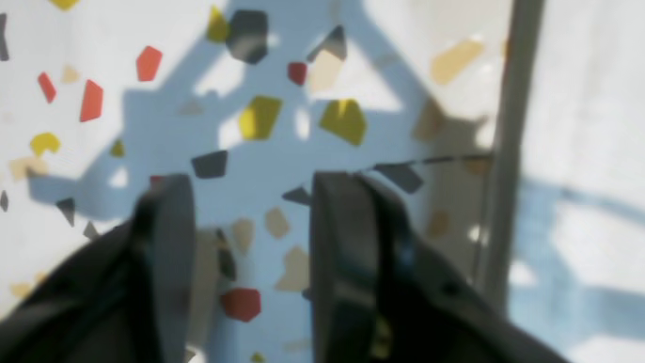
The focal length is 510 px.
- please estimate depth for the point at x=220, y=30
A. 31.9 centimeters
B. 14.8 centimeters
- B. 14.8 centimeters
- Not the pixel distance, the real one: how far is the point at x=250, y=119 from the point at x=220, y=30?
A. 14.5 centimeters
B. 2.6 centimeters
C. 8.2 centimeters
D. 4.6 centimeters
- B. 2.6 centimeters
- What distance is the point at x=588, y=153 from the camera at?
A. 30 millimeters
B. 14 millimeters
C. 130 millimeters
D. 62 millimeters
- C. 130 millimeters
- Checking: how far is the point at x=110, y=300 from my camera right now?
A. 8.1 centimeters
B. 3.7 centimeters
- A. 8.1 centimeters
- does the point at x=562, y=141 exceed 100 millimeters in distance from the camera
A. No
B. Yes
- B. Yes
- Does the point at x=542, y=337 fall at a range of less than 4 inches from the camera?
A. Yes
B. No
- B. No
